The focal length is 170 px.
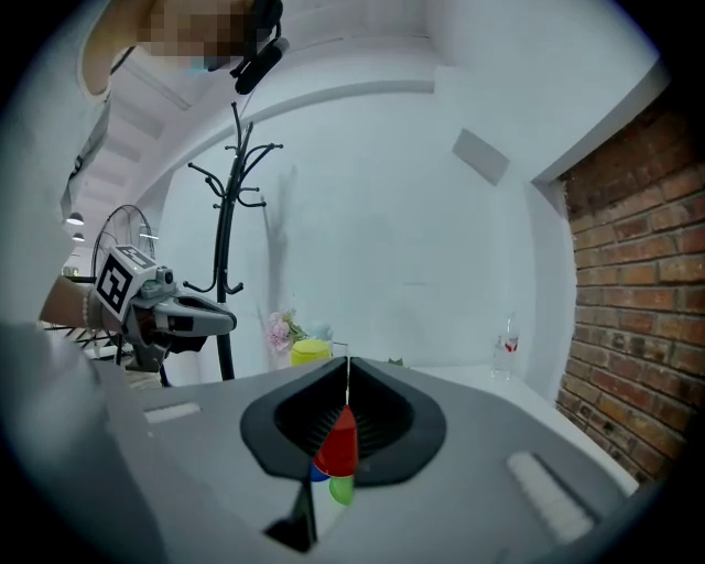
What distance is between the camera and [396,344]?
0.566 metres

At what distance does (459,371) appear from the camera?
1.510 feet

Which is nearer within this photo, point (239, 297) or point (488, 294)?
point (488, 294)

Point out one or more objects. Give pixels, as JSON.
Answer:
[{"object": "red cup", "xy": [336, 440]}]

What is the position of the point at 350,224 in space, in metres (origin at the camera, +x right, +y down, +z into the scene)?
(0.000, -0.202, 0.624)

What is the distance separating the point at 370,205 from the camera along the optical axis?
61.0cm

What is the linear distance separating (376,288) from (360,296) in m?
0.065

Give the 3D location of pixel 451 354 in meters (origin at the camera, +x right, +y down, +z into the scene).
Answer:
(0.361, 0.280, 0.517)

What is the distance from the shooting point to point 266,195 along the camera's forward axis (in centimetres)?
71.7

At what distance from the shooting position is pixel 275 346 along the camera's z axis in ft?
1.432

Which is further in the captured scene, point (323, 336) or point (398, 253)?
point (398, 253)

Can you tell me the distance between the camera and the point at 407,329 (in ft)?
1.841

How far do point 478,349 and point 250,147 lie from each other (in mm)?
1540

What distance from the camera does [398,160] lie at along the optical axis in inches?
23.34

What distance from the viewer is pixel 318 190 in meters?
0.658

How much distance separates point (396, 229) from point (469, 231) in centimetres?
27.7

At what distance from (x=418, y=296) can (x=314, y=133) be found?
90.6cm

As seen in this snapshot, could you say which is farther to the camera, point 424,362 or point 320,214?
point 320,214
